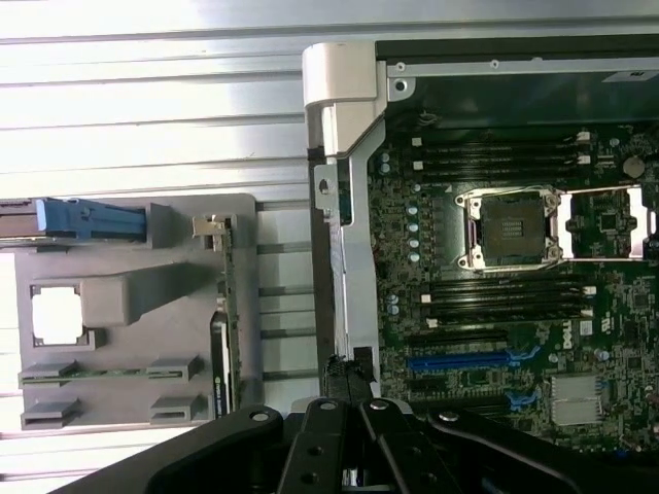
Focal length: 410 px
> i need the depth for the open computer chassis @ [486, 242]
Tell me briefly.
Around 14.2 inches.
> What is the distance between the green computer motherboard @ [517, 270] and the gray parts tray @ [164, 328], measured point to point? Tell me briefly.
They're about 12.8 inches apart.
